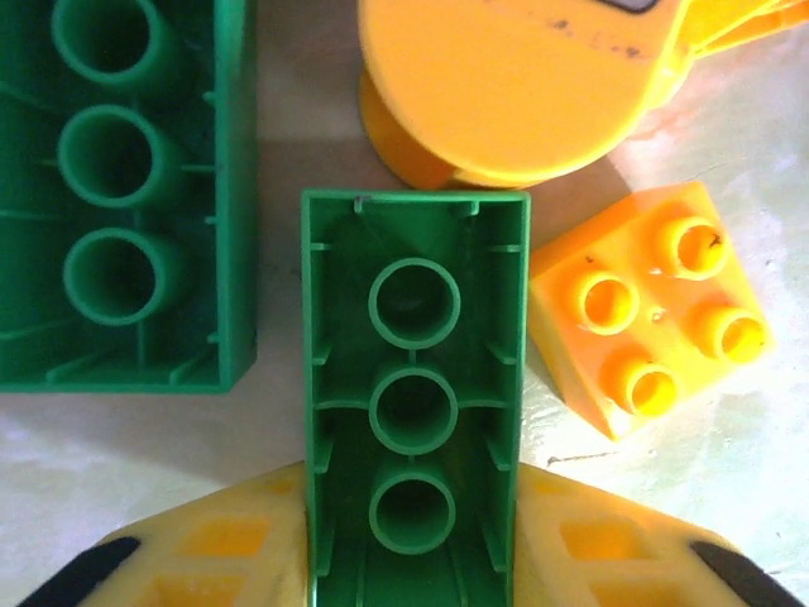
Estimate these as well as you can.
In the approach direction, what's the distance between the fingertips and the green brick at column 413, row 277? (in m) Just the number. 0.008
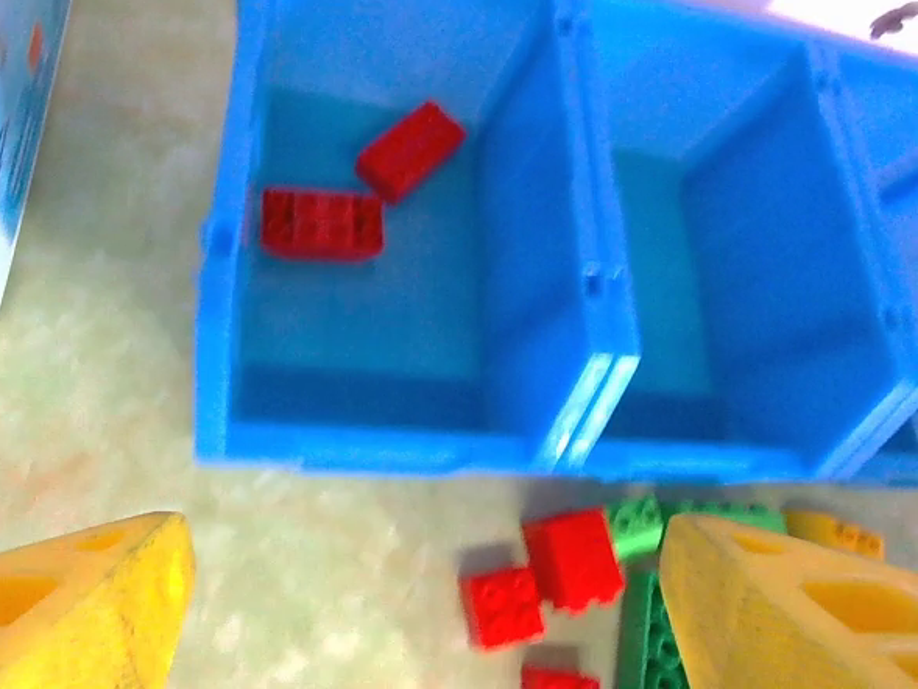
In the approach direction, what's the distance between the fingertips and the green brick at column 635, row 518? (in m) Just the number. 0.148
